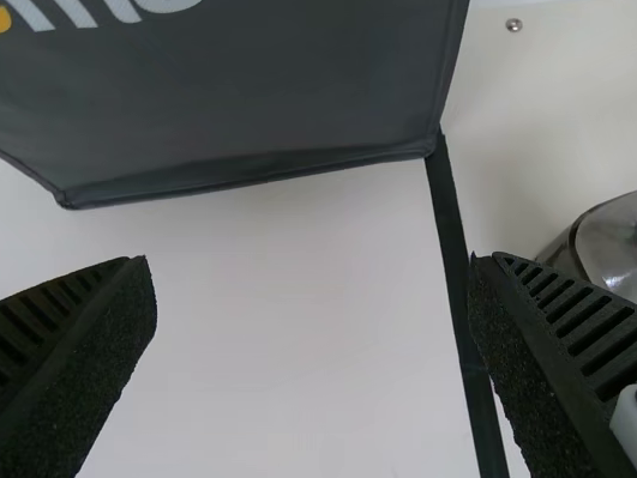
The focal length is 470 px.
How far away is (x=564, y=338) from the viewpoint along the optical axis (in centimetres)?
8.0

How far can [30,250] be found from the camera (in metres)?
0.37

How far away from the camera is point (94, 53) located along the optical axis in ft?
0.70

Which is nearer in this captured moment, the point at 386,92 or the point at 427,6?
the point at 427,6

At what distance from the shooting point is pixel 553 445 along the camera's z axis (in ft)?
0.23

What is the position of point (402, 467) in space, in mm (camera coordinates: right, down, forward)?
(54, 146, 296)

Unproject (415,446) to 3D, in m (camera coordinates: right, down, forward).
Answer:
(0.063, 0.134, 0.299)

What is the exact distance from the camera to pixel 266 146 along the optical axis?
0.32m

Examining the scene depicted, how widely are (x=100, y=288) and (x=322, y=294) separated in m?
0.24

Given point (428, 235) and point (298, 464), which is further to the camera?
point (428, 235)

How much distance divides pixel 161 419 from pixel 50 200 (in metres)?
0.19

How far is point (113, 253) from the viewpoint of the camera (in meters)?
0.36

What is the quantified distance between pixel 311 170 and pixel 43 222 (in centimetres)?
21.2

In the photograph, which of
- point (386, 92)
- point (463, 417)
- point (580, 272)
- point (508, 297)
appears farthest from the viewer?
point (463, 417)

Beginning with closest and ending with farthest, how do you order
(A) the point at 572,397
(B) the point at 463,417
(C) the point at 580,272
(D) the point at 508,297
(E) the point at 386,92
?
(A) the point at 572,397 < (D) the point at 508,297 < (C) the point at 580,272 < (E) the point at 386,92 < (B) the point at 463,417

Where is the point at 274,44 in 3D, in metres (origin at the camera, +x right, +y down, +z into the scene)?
(-0.021, -0.092, 0.223)

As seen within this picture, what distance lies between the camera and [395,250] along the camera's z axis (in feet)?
1.11

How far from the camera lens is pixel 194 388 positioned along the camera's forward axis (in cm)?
32.5

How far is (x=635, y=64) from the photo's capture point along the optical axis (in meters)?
0.36

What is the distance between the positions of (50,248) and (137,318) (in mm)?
306

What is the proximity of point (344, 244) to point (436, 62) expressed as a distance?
0.464 feet

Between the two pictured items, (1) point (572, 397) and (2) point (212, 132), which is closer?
(1) point (572, 397)
